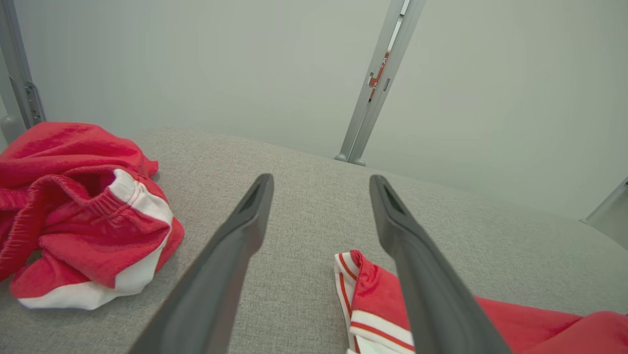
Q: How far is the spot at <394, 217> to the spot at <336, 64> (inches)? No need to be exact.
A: 25 inches
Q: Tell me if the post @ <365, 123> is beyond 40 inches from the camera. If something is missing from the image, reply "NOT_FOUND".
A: no
